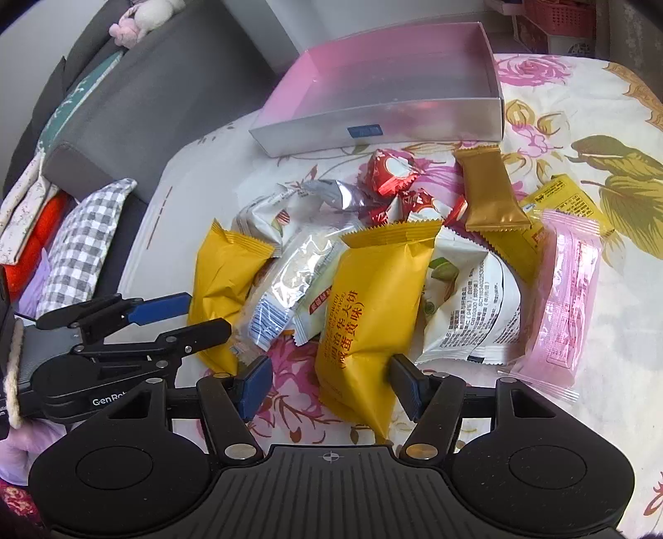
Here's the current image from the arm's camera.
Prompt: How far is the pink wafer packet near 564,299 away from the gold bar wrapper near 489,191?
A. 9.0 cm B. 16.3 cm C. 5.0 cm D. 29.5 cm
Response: A

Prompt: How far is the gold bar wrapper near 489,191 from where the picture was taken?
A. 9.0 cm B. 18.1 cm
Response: B

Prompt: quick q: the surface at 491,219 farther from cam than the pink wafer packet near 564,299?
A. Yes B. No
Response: A

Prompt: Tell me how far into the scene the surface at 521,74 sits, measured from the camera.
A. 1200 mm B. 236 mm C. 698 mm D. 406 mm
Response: B

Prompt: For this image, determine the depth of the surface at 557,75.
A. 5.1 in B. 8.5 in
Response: B

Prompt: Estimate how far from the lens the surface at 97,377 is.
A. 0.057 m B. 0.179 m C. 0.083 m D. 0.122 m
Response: D

